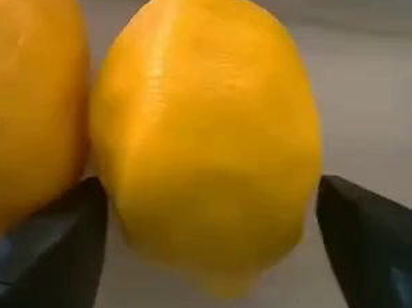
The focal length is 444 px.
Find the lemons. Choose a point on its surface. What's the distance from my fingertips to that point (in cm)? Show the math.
Where the fingertips would meet: pixel (221, 195), depth ≈ 10.9 cm
Lemons: pixel (205, 132), depth ≈ 8.3 cm
Ahead = object depth − fingertip depth = 8.3 − 10.9 = -2.6 cm
Right of the fingertips ≈ -0.6 cm
Down from the fingertips ≈ -1.6 cm
Total distance = √(ahead² + right² + down²) = √((-2.6)² + (-0.6)² + (-1.6)²) = 3.1 cm
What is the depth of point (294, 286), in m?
0.127
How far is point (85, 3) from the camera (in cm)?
13.8
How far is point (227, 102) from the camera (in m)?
0.085
